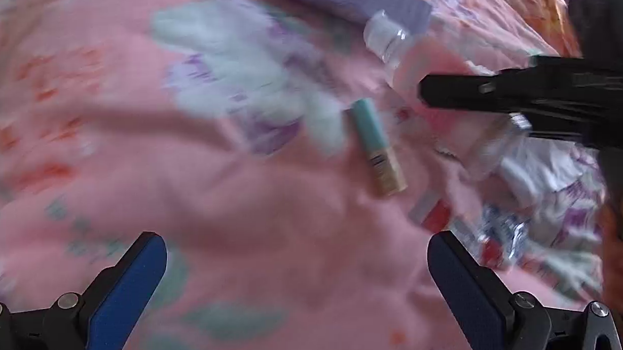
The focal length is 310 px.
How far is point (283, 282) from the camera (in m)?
0.142
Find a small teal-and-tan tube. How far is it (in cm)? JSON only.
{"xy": [377, 153], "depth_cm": 21.8}
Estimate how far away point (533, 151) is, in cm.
22.2
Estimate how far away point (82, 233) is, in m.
0.123
